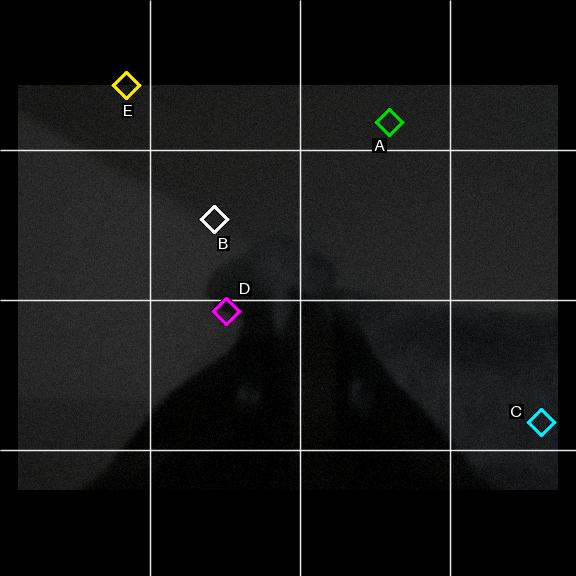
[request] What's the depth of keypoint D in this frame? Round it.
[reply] 12 cm
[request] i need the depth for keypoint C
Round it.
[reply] 11 cm
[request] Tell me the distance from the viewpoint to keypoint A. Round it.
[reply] 13 cm
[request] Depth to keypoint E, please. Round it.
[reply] 14 cm
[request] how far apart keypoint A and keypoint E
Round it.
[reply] 6 cm
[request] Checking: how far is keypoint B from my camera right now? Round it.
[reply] 13 cm
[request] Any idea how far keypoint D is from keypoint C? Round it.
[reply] 7 cm
